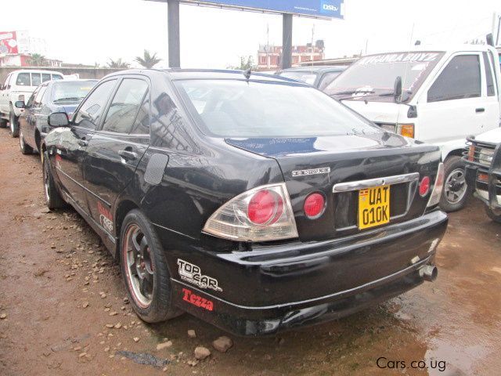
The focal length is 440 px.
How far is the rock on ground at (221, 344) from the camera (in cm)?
257.8
